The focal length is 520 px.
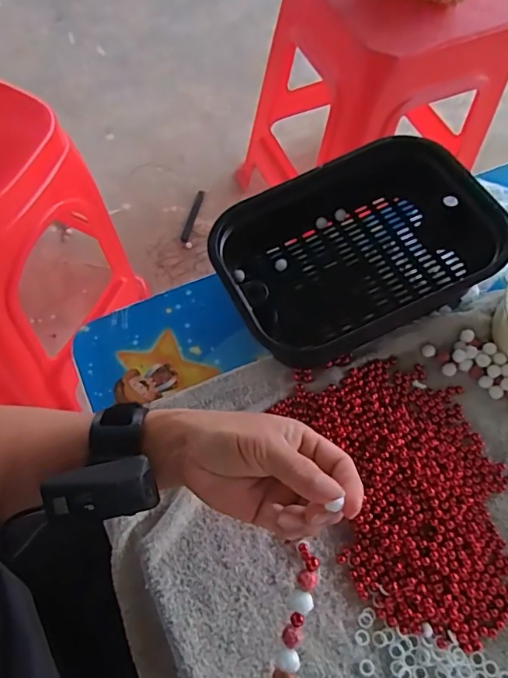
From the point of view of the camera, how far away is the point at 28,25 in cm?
160.0

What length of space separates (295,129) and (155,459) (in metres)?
1.256

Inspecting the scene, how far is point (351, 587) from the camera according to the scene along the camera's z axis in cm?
42.1

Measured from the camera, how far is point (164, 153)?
137.8cm

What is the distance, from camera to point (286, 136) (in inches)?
55.87

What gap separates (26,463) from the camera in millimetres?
340

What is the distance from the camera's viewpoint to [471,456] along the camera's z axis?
0.473 meters

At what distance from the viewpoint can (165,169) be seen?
1.353 meters

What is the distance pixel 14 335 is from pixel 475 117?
35.76 inches

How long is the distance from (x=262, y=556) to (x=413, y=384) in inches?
8.45

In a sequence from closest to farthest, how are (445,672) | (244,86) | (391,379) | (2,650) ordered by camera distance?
1. (2,650)
2. (445,672)
3. (391,379)
4. (244,86)

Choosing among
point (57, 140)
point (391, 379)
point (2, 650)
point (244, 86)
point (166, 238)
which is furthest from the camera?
point (244, 86)

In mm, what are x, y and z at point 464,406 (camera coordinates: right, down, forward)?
(194, 64, 498)

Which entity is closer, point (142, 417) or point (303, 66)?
point (142, 417)

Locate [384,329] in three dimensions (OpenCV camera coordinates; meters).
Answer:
(0.124, -0.008, 0.515)

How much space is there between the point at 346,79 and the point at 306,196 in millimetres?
421

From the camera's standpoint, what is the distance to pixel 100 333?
1.729 feet

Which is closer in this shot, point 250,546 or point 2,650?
point 2,650

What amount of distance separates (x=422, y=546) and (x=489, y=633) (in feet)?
0.258

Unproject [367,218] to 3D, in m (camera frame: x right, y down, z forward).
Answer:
(0.121, -0.130, 0.588)

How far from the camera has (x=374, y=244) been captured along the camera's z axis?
57.1cm

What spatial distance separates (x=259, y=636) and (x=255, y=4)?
1850 millimetres

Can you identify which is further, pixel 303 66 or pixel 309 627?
pixel 303 66
